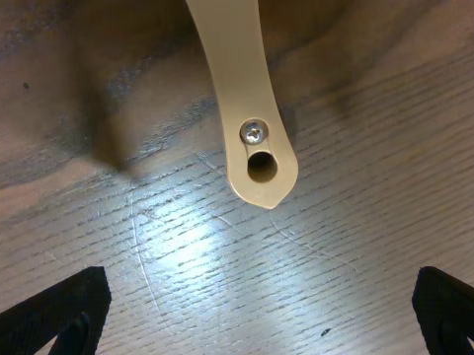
**Needed: the hand-frame displacement taking the fingertips to the beige tool handle at 263,168. Roughly is fine. Answer in a sentence.**
It's 0.00m to the right, 0.03m up and 0.03m forward.

